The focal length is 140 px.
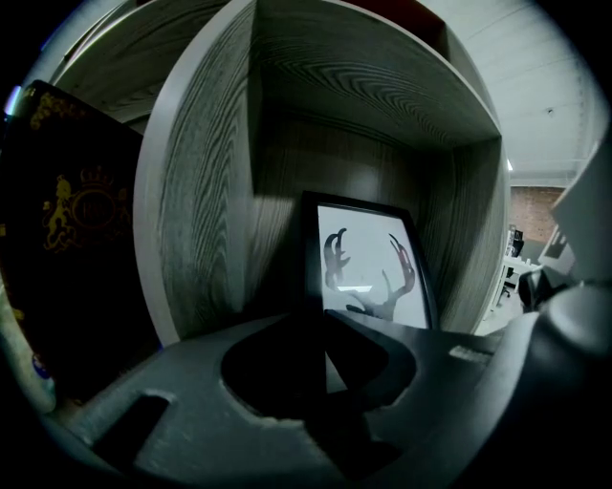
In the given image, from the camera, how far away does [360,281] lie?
12.2 centimetres

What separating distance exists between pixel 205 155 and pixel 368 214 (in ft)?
0.474

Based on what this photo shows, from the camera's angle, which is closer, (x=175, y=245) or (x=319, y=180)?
(x=175, y=245)

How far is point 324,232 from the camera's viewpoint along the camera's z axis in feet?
0.437

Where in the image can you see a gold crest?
(67, 221)

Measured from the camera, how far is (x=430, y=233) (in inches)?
6.98

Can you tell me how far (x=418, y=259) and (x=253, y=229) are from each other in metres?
0.185

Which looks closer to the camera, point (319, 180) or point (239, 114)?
point (239, 114)

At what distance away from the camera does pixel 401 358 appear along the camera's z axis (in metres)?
0.038

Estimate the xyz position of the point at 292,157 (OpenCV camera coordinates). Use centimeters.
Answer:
(-2.1, -9.8, 15.2)

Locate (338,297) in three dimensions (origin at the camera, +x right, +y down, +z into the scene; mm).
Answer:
(24, 47, 116)

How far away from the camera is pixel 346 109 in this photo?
117 millimetres

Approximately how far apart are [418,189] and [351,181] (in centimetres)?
12.1

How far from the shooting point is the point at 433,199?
0.173 meters

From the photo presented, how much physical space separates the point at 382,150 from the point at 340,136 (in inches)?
2.54

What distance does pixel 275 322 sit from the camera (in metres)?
0.079

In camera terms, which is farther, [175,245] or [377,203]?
[377,203]

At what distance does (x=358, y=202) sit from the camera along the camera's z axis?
147mm
